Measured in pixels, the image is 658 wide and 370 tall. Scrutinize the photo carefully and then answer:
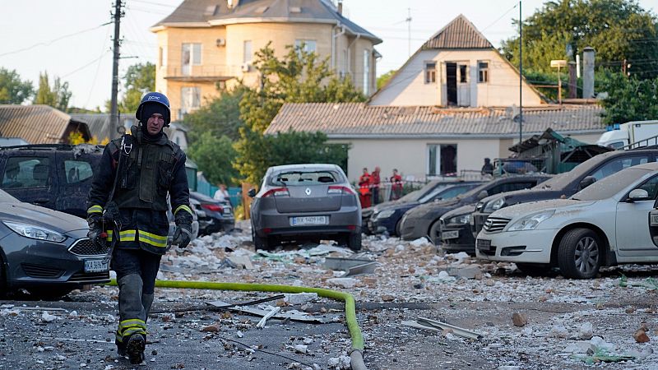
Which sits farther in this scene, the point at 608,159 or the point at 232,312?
the point at 608,159

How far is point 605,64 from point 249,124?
23071mm

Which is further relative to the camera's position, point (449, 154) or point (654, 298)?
point (449, 154)

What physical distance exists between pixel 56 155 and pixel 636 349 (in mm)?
8460

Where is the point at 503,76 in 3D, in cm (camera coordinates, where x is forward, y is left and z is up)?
(5291, -865, 539)

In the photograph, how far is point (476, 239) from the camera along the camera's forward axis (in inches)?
596

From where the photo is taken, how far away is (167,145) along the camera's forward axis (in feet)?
25.0

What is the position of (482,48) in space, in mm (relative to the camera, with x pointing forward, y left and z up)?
(53094, -7615, 6758)

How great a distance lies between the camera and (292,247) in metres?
20.6

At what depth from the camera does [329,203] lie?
19.0 meters

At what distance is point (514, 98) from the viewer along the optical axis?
52.7 m

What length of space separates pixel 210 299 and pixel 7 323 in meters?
3.15

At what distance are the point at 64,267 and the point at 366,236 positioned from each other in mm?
17063

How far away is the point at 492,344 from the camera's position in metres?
8.55

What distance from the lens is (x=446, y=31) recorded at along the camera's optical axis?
53594 millimetres

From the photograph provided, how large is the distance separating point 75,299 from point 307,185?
7.93 metres

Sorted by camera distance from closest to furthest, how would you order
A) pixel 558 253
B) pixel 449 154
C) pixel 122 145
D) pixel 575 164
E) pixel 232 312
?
1. pixel 122 145
2. pixel 232 312
3. pixel 558 253
4. pixel 575 164
5. pixel 449 154

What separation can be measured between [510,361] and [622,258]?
6.42 metres

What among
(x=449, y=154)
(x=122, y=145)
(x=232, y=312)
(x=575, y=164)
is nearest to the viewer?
(x=122, y=145)

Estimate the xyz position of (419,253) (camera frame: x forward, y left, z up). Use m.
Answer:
(19.52, -1.64, -1.25)

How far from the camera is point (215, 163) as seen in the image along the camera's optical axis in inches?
2694

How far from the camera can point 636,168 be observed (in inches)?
572

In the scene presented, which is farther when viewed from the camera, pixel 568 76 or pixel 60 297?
pixel 568 76
